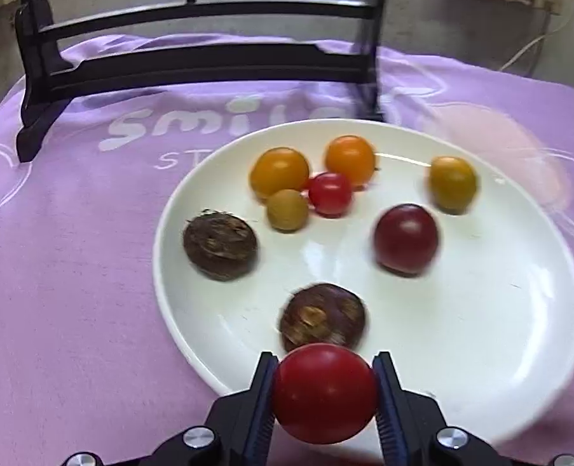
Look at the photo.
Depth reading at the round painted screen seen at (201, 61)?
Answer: 359 mm
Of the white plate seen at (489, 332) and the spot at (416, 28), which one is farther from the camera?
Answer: the spot at (416, 28)
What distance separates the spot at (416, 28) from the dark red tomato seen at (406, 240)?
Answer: 929 mm
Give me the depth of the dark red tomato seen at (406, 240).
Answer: 210 mm
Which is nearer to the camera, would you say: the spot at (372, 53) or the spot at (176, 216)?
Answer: the spot at (176, 216)
